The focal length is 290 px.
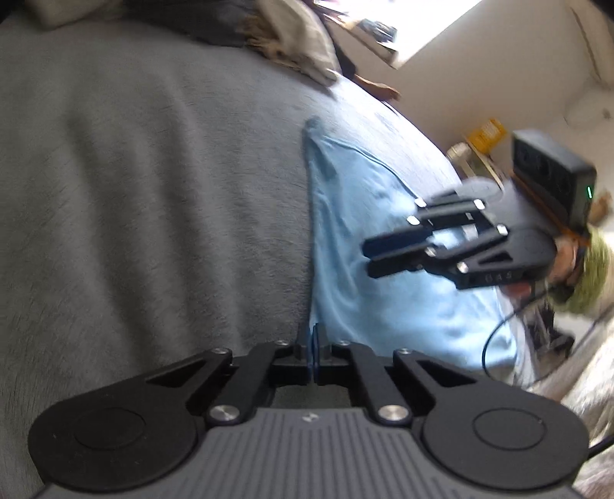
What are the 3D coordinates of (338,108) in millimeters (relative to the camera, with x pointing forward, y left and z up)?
(469, -51, 270)

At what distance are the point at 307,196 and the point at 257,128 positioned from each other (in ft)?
0.287

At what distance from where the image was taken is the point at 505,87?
4.661 ft

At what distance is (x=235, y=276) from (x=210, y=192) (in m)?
0.061

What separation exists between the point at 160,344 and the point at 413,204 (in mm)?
378

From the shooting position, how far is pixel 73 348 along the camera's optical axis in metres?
0.080

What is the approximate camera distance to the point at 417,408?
66mm

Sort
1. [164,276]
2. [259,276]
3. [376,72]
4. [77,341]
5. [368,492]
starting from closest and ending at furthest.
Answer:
1. [368,492]
2. [77,341]
3. [164,276]
4. [259,276]
5. [376,72]

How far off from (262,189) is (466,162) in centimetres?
187.6

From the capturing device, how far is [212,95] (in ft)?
0.773

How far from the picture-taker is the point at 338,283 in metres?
0.200

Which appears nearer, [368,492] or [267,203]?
[368,492]

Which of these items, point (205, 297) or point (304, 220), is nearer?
point (205, 297)

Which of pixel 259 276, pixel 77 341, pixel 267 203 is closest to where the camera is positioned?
pixel 77 341

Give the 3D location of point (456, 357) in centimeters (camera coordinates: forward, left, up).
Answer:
(25.8, -15.4, -10.7)

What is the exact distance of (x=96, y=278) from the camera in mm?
101

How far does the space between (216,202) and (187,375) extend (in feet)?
0.395

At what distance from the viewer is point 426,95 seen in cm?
158.7

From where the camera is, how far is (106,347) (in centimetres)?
9.1

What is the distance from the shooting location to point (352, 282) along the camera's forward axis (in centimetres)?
20.7

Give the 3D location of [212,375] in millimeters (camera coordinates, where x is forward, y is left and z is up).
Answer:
(75, 29, -35)

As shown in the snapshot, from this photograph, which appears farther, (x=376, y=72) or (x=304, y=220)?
(x=376, y=72)

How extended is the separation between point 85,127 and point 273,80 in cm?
30.1
